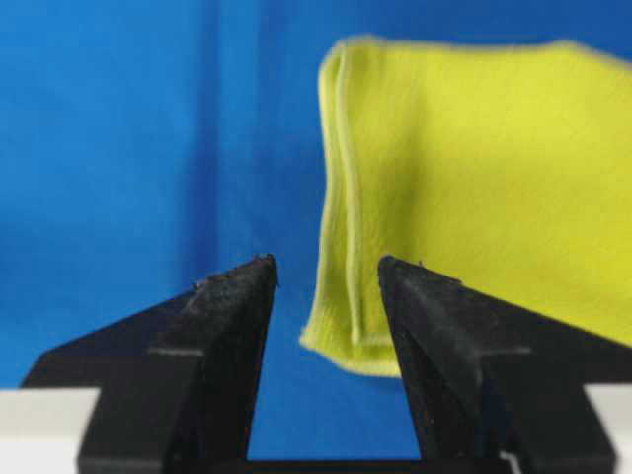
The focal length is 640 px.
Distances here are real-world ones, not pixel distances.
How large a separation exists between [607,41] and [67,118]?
0.267 meters

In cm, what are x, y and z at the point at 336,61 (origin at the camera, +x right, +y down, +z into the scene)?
(1.1, -8.6, 30.0)

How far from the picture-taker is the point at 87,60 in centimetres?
32.7

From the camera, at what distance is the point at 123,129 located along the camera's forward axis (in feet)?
1.035

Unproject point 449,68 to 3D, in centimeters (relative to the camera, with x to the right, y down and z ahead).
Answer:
(6.6, -8.5, 30.6)

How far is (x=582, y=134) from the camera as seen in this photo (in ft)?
0.963

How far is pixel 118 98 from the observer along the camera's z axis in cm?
32.0

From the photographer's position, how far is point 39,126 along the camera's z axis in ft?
1.048

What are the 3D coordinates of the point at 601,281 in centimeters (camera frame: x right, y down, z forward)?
(12.7, 1.6, 28.1)

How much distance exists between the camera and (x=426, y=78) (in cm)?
30.2

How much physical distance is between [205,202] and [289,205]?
0.131 feet

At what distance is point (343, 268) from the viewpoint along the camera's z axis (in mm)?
287

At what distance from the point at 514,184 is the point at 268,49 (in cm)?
13.7

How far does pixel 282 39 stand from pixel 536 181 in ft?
0.462

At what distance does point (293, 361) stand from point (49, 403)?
212mm

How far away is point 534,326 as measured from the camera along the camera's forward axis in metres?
0.092

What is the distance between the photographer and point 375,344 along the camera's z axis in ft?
0.919
